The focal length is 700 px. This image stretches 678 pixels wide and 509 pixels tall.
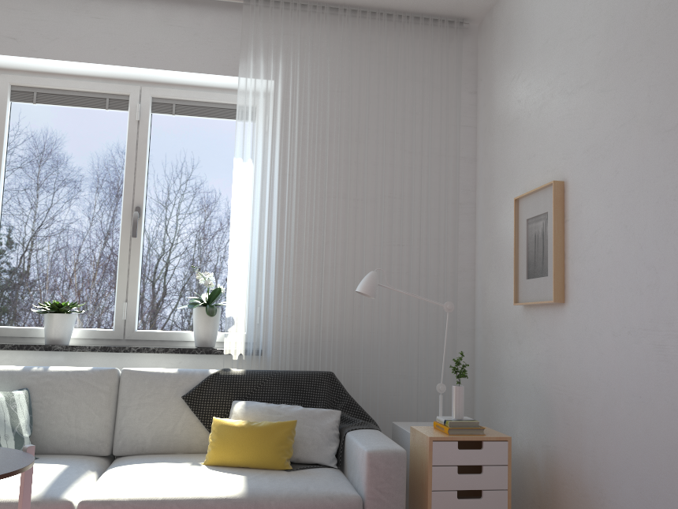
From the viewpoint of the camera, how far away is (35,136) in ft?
13.1

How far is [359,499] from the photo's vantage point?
8.83 ft

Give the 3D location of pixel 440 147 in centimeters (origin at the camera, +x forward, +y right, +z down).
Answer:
(399, 58, -61)

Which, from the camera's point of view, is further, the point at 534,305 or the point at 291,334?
the point at 291,334

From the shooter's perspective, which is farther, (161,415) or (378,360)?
(378,360)

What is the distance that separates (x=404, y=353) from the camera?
384cm

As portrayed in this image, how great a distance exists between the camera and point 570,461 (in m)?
2.81

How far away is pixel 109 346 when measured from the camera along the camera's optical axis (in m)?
3.66

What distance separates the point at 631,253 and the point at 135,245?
2666mm

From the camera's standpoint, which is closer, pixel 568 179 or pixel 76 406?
pixel 568 179

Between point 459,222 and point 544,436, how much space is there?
141 centimetres

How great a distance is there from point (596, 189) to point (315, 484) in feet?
5.25

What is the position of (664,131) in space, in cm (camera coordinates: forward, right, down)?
(227, 108, -41)

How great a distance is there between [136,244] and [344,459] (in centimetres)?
173

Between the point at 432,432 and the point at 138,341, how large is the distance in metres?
1.84

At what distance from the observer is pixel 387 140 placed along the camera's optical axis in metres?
3.97

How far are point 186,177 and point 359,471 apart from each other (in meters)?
2.09

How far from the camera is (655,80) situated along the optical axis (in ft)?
7.68

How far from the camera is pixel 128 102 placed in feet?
13.3

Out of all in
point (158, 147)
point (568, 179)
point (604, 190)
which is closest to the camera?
point (604, 190)

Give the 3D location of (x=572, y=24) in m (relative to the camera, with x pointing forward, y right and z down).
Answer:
(2.96, 1.01, -0.99)

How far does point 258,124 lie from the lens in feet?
12.6

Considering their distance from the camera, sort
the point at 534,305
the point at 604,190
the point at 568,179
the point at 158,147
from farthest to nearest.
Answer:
1. the point at 158,147
2. the point at 534,305
3. the point at 568,179
4. the point at 604,190
